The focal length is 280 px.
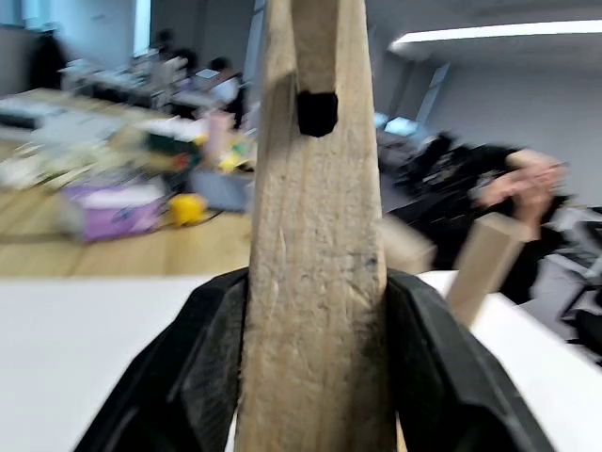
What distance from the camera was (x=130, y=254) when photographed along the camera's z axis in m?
0.51

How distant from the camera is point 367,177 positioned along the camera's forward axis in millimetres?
88

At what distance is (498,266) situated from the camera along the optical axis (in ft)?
0.82

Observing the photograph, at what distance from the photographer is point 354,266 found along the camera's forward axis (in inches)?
3.19

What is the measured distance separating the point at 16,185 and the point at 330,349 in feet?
2.65

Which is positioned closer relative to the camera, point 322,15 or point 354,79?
point 322,15

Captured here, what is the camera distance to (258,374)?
0.239ft

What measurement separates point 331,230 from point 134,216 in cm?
57.4

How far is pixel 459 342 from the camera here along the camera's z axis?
58 millimetres

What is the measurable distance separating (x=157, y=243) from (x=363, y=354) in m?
0.58

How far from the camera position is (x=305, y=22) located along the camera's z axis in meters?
0.07

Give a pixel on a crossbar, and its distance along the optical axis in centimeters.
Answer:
(317, 38), 7.1 centimeters

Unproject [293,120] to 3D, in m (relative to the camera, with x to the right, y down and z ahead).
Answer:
(-0.005, -0.042, 0.095)

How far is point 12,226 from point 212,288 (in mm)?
638

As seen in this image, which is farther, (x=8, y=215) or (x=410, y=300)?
(x=8, y=215)

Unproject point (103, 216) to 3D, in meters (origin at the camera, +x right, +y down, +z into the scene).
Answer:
(-0.366, -0.056, 0.508)

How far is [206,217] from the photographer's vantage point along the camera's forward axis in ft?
2.33
